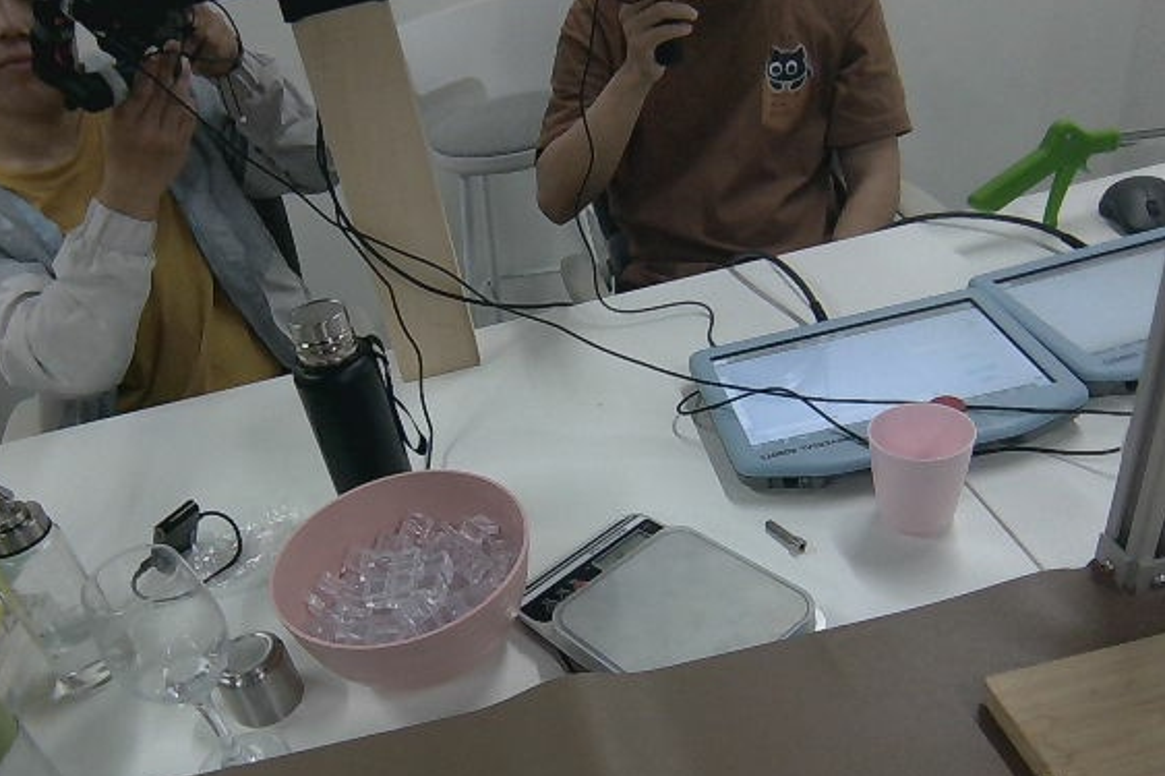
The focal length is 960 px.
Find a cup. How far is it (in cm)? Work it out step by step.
Location: (923, 441)
Endpoints: (897, 531), (930, 403)
Size in the image = sqrt((930 - 897)^2 + (531 - 403)^2) = 132 px
True size: about 10.3 cm
Distance from the camera = focal length * true size / size in the image = 960 * 10.3 / 132 = 74.9 cm
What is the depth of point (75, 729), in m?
0.766
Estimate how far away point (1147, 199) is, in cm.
105.2
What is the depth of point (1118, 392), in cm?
82.4
